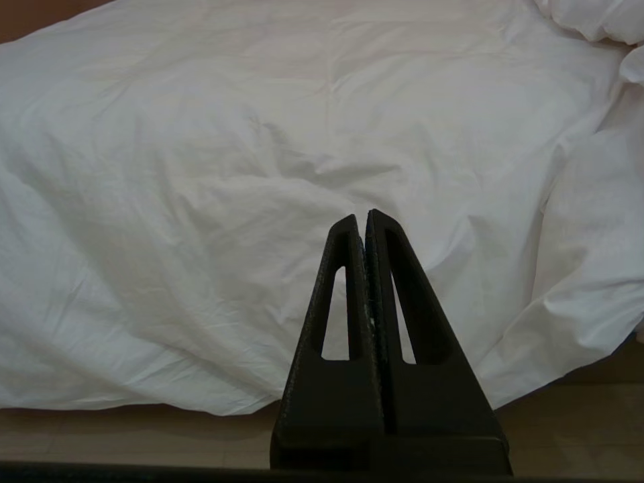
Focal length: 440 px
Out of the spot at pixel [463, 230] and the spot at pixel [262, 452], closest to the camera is the spot at pixel [463, 230].
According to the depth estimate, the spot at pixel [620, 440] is 76.6 centimeters from the camera.
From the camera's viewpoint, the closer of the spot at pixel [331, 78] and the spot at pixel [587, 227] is the spot at pixel [587, 227].
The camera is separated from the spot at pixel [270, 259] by 52.2 centimeters.
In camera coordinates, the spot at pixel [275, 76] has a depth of 58.6 centimeters.
